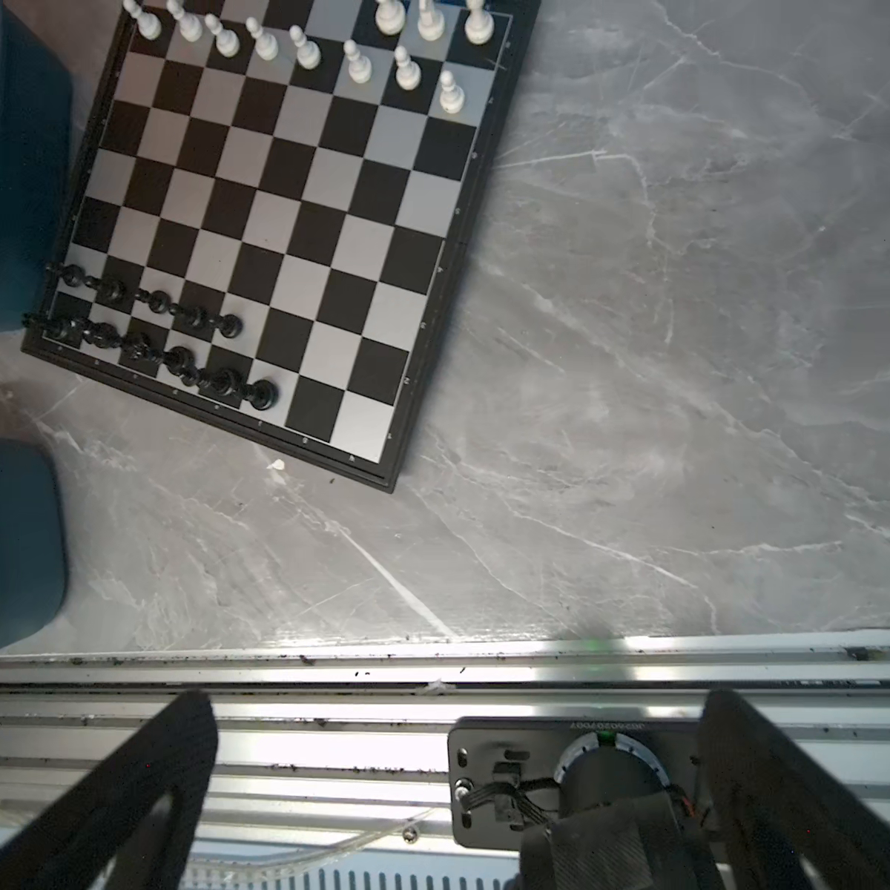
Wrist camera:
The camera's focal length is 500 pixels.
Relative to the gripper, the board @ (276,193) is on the left.
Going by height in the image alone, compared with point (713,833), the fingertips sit higher.
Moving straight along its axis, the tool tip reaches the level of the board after 32.3cm.
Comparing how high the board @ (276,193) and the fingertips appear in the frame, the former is higher.
